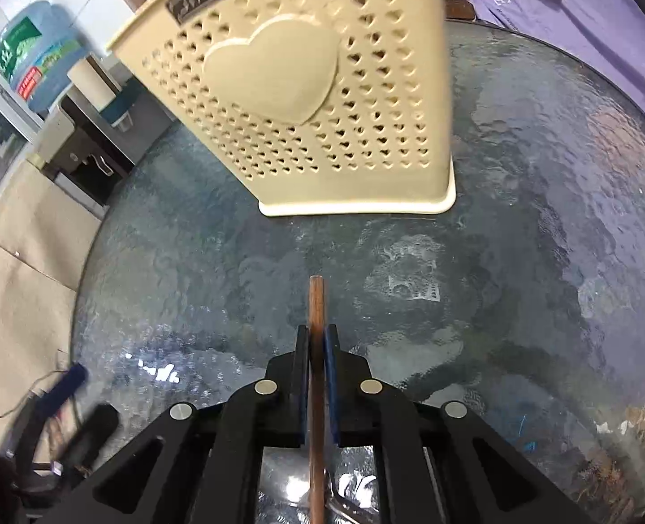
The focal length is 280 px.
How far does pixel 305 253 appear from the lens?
169 mm

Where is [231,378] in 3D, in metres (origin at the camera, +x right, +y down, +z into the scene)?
(-0.054, 0.070, 0.148)

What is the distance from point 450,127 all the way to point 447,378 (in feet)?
0.37

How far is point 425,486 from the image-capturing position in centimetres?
4.2

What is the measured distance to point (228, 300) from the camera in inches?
6.86

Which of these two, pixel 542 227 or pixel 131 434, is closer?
pixel 542 227

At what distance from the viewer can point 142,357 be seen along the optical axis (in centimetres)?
18.2

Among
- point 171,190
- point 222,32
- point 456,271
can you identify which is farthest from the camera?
point 171,190

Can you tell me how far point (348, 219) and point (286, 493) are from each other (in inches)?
6.46

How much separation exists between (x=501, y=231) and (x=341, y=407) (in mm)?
124

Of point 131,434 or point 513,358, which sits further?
point 131,434

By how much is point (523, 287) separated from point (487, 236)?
3.5 cm

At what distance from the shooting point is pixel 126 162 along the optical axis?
62.7cm

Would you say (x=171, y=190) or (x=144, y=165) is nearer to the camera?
(x=171, y=190)

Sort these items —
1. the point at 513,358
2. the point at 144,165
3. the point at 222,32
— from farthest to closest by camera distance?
1. the point at 144,165
2. the point at 513,358
3. the point at 222,32

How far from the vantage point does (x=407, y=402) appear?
71 mm

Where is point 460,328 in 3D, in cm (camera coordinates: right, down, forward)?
(6.6, 3.2, 11.8)

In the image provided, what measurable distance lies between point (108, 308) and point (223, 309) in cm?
18.0

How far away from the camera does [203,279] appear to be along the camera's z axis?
0.19 meters

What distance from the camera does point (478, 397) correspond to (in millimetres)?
100

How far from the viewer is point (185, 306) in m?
0.19

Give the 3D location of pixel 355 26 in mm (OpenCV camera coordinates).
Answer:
(11, -75, 64)

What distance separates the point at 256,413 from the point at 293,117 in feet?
0.37
